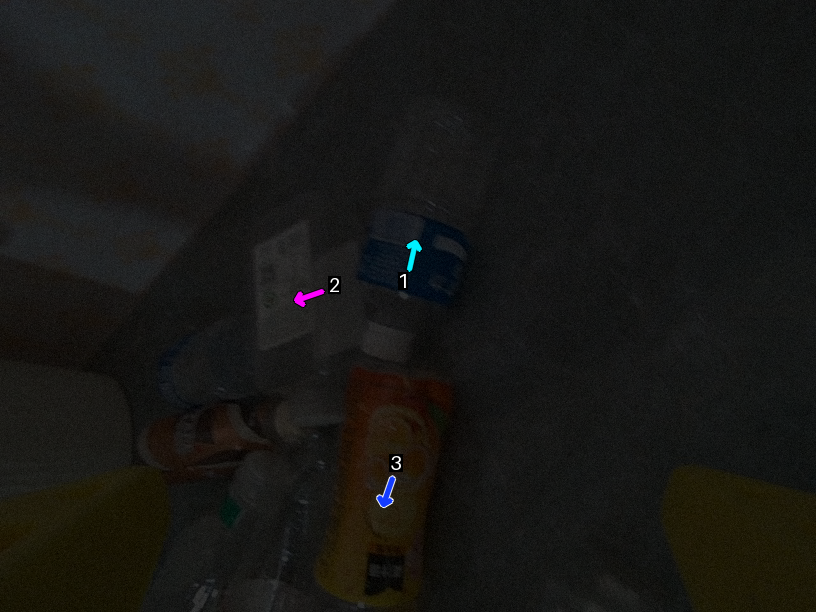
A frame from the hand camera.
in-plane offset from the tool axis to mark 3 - left: 2 cm; down: 14 cm
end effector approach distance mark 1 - 21 cm
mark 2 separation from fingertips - 27 cm
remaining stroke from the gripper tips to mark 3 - 13 cm
